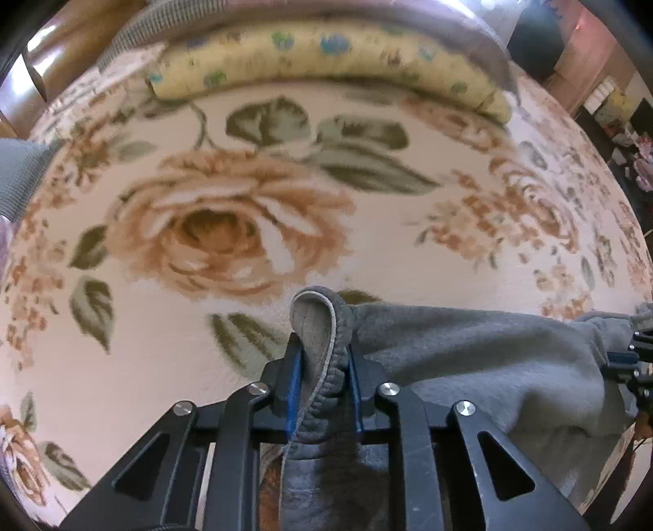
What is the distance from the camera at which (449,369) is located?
13.1 cm

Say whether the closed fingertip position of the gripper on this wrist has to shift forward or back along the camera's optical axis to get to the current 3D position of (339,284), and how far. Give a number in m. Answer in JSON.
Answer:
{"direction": "forward", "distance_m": 0.021}

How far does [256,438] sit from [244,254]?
112 millimetres

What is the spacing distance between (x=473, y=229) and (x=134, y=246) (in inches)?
10.57

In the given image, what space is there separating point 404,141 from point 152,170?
0.235m

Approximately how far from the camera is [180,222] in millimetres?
153

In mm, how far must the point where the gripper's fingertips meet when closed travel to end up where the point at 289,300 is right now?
32

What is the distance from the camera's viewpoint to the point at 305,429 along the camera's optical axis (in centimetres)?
9.7

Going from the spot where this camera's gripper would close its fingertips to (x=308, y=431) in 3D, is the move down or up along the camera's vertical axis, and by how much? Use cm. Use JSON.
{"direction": "down", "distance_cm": 3.4}

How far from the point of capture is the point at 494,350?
13.5cm

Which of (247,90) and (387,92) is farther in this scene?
(387,92)

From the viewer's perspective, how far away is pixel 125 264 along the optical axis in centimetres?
13.7

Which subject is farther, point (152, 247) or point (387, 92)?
point (387, 92)

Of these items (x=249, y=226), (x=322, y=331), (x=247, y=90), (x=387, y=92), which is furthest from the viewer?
(x=387, y=92)

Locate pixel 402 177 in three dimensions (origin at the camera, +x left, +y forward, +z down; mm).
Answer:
(-66, 192, -83)

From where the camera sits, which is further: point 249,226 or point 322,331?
point 249,226

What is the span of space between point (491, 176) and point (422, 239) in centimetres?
15.0

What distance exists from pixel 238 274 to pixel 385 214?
0.109 m

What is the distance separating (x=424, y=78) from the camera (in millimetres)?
218

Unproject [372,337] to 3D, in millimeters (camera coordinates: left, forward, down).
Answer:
(-28, 138, 34)

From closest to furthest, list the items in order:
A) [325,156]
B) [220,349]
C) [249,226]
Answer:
[220,349] → [249,226] → [325,156]

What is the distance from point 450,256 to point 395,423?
14.2cm

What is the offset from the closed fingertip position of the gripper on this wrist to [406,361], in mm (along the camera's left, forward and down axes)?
(-47, 2, 13)

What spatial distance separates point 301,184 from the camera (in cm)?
17.5

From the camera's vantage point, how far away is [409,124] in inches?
8.87

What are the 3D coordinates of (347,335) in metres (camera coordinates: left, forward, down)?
(-0.010, 0.106, 0.025)

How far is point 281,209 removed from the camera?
0.165 m
